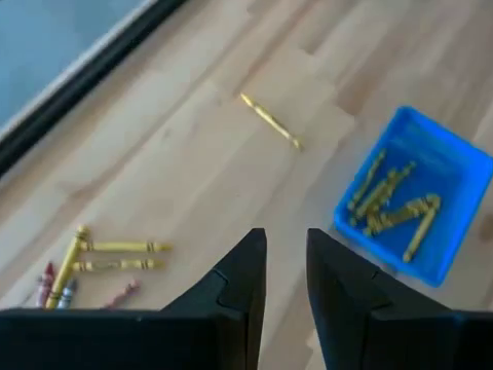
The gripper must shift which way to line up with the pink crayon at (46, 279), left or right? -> left
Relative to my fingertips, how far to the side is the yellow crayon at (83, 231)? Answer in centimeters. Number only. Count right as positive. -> -19.1
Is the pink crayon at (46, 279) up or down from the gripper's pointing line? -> down
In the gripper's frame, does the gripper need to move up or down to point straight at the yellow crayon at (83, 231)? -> down
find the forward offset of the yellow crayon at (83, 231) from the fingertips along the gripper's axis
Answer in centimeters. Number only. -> 20.9
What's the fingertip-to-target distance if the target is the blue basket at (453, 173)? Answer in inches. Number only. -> 13.4
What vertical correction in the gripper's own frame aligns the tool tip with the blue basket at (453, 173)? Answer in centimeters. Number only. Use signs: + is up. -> -5.7
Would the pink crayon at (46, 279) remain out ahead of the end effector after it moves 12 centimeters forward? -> Yes.
